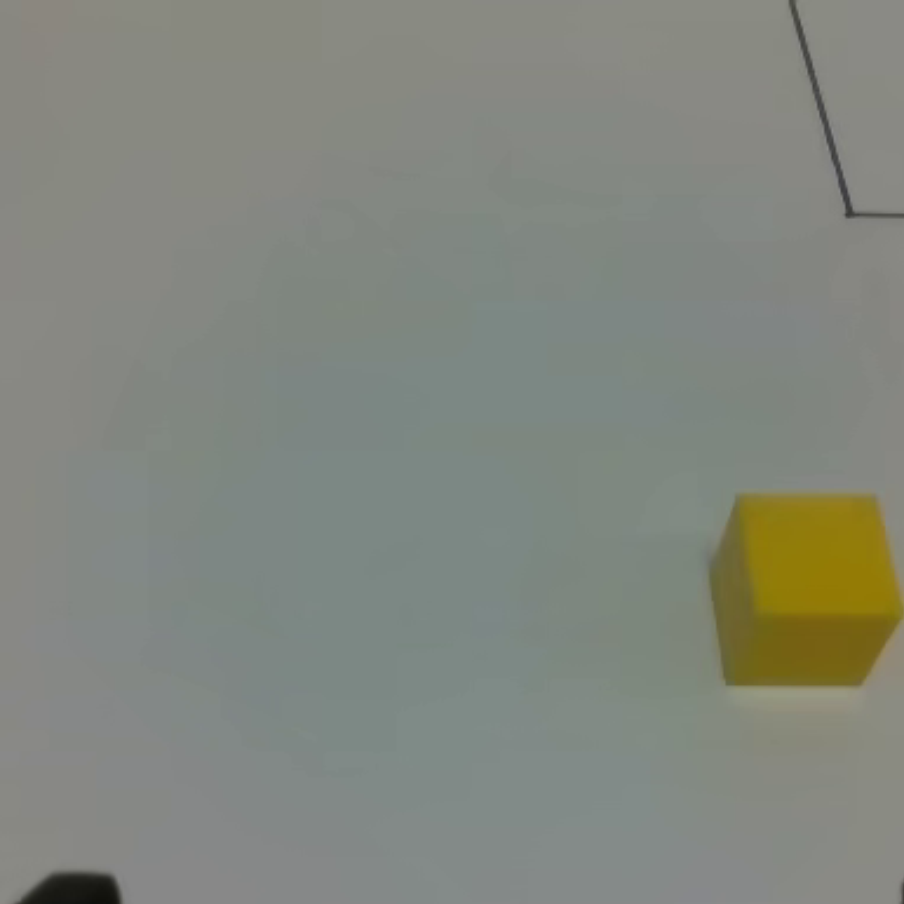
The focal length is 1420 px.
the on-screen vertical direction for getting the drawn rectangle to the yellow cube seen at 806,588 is down
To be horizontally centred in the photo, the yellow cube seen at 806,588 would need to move left.
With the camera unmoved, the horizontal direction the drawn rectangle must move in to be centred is left.
